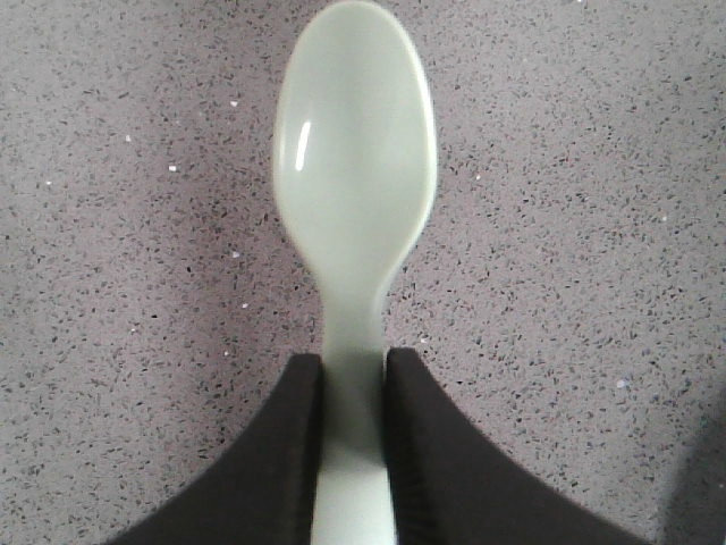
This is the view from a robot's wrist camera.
Operator: Pixel 484,395 is how far from the camera? Answer in cm.
Robot: Approximately 25.5cm.
Operator: please estimate depth for pixel 653,144
Answer in cm.
Robot: Approximately 28.0cm.
Operator: Is pixel 310,340 in excess of 17cm from the lens? (yes/no)
Robot: Yes.
Operator: How far away from the viewer does pixel 235,512 sit? Answer in cm.
Robot: Approximately 6.5cm.
Operator: How far would I have to move to get from pixel 649,175 to pixel 653,144 in a straight line? Answer in cm.
Robot: Approximately 1.6cm.
Operator: the depth at pixel 213,410? Answer in cm.
Robot: Approximately 24.9cm.
Operator: What's the z-distance of pixel 664,48 from the camera? Answer in cm.
Robot: Approximately 29.0cm.
Operator: From this vantage point, how far off is pixel 649,175? Answer in cm.
Robot: Approximately 27.7cm.
